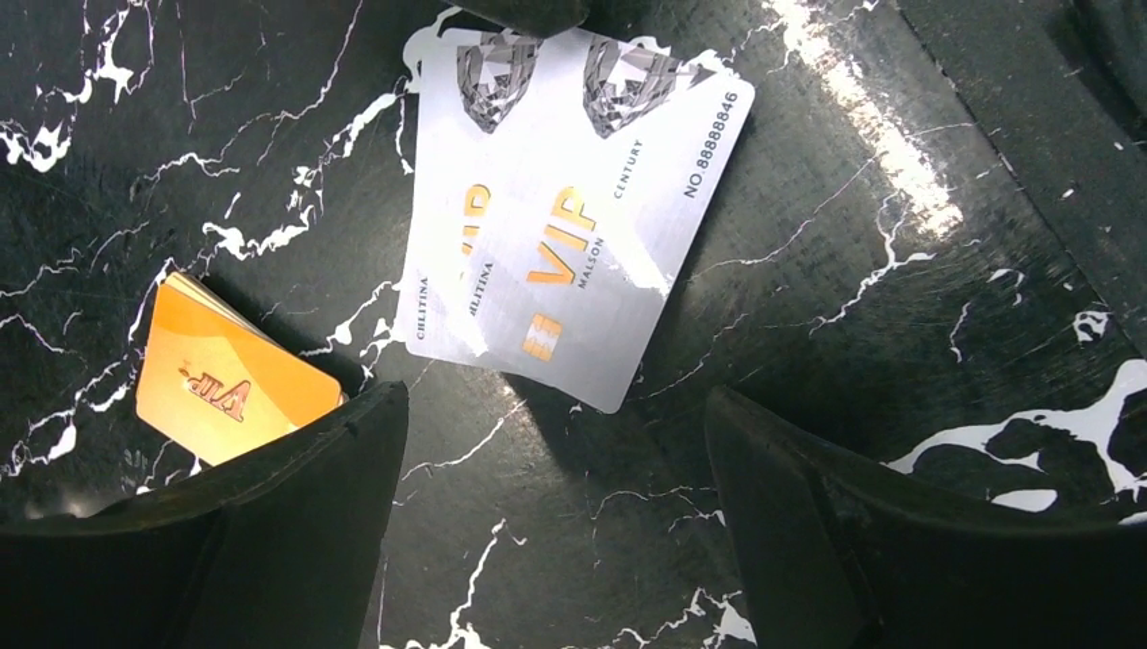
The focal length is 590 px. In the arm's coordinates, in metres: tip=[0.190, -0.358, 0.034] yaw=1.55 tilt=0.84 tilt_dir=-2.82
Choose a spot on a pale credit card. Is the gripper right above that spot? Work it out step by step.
Pale credit card: pixel (614, 168)
Where the gripper would land: (562, 394)
Error right in the image ~ 0.014 m
Error up in the image ~ 0.058 m
Image right, in the arm's axes = (cos(yaw), sin(yaw)) = (cos(1.55), sin(1.55)) = (0.021, 1.000)
Image up, in the arm's axes = (-sin(yaw), cos(yaw)) = (-1.000, 0.021)
Move = error right * image right + error up * image up = 0.014 * (0.021, 1.000) + 0.058 * (-1.000, 0.021) = (-0.058, 0.015) m
Target = tip + move = (0.190, -0.358) + (-0.058, 0.015) = (0.132, -0.343) m
Distance to move = sqrt((-0.058)**2 + 0.015**2) = 0.060 m
Lined up (within 0.02 m)? 0.060 >= 0.02, so no
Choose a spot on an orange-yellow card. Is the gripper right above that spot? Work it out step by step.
Orange-yellow card: pixel (229, 392)
Where the gripper would land: (562, 394)
Error right in the image ~ -0.123 m
Error up in the image ~ -0.009 m
Image right, in the arm's axes = (cos(yaw), sin(yaw)) = (cos(1.55), sin(1.55)) = (0.021, 1.000)
Image up, in the arm's axes = (-sin(yaw), cos(yaw)) = (-1.000, 0.021)
Move = error right * image right + error up * image up = -0.123 * (0.021, 1.000) + (-0.009) * (-1.000, 0.021) = (0.006, -0.123) m
Target = tip + move = (0.190, -0.358) + (0.006, -0.123) = (0.196, -0.481) m
Distance to move = sqrt(0.006**2 + (-0.123)**2) = 0.123 m
Lined up (within 0.02 m)? 0.123 >= 0.02, so no
